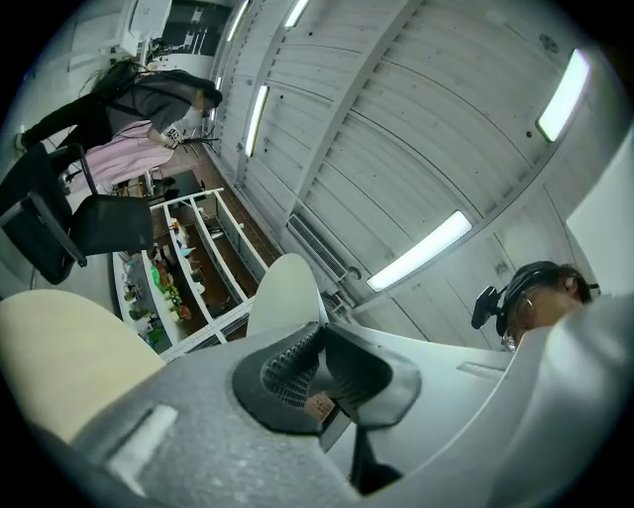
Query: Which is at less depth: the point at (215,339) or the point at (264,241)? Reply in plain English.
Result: The point at (215,339) is nearer.
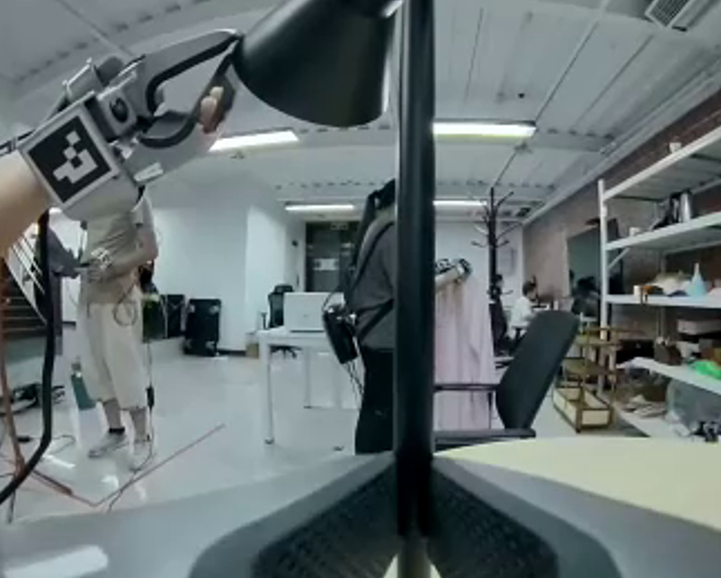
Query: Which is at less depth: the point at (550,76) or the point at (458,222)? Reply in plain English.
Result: The point at (550,76) is nearer.
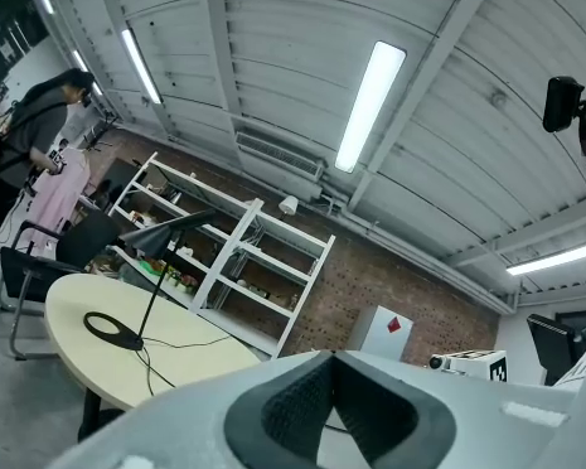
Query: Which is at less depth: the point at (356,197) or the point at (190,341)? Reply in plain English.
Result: The point at (190,341) is nearer.
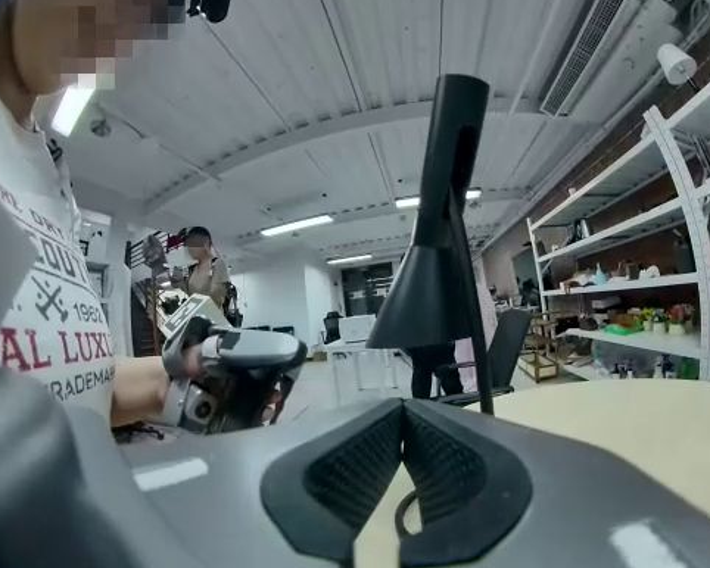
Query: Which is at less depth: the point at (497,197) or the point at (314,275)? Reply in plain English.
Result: The point at (497,197) is nearer.
